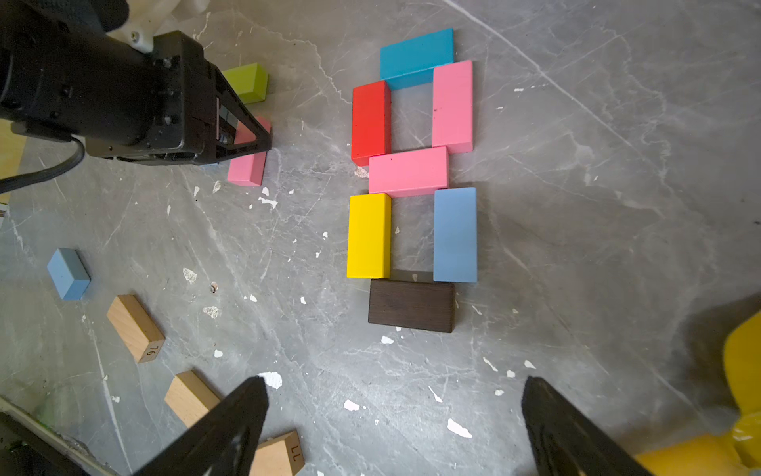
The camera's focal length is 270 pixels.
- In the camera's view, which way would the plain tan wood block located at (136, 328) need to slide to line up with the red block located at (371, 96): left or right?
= right
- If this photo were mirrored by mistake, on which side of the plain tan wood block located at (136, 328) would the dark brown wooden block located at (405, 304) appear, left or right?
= left
